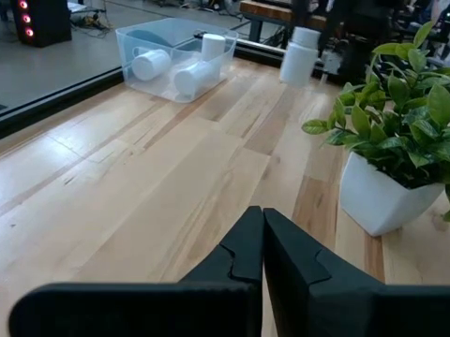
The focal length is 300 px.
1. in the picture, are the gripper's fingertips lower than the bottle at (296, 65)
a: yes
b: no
a
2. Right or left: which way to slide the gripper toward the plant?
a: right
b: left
a
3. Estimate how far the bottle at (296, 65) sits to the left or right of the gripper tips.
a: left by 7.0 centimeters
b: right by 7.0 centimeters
b
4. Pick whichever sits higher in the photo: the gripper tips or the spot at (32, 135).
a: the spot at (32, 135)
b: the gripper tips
a
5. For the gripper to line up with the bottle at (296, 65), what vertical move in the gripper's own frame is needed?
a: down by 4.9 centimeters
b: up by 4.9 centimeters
b
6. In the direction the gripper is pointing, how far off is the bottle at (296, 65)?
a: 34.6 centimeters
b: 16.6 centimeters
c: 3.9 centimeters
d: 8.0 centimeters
a
